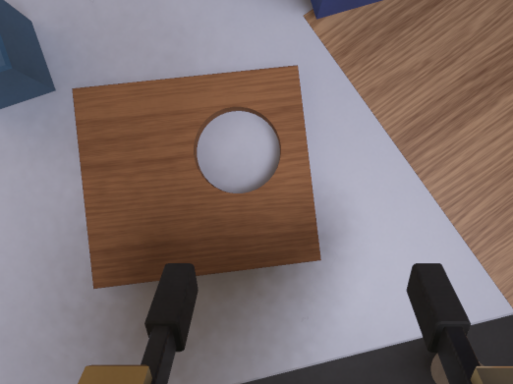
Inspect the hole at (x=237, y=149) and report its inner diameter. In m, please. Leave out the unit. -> 0.044
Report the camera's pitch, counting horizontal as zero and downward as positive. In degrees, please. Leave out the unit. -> 89
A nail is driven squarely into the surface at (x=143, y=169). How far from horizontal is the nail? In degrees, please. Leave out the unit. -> 90
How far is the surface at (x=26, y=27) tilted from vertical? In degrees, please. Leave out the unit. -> 0
